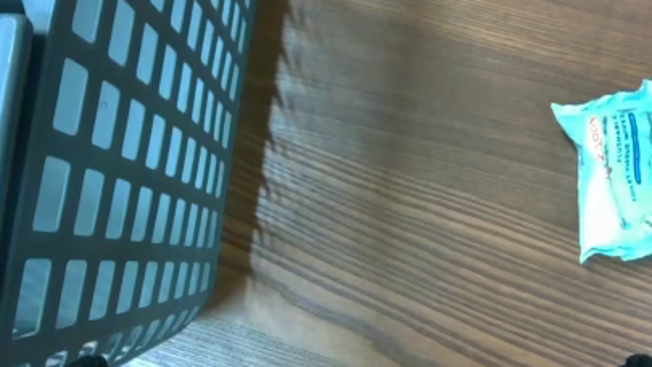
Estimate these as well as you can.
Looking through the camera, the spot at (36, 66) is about 17.7 cm away.
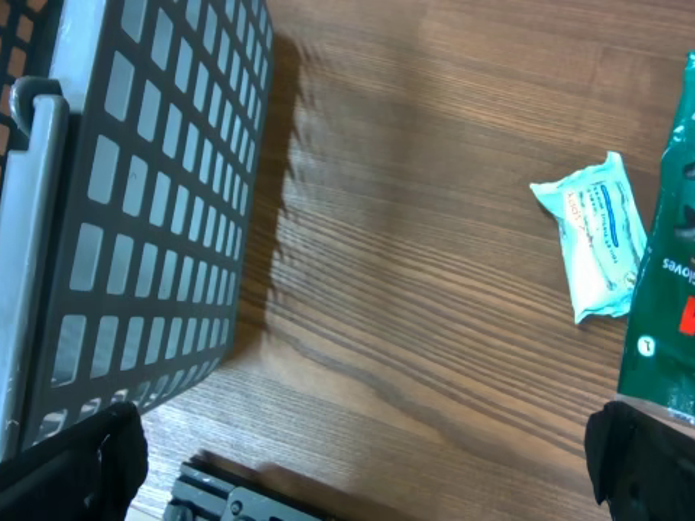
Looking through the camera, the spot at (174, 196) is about 25.6 cm away.
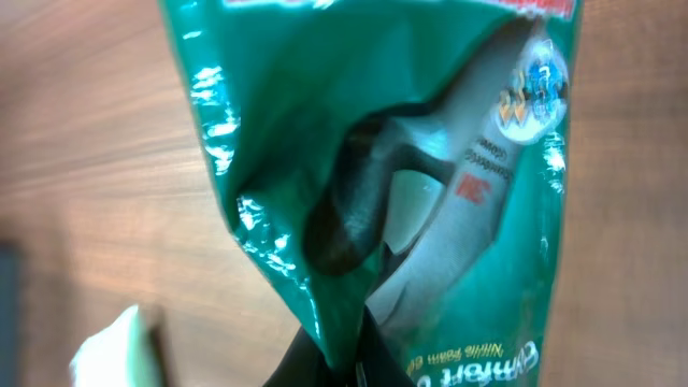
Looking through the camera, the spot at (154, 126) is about 36.8 cm away.
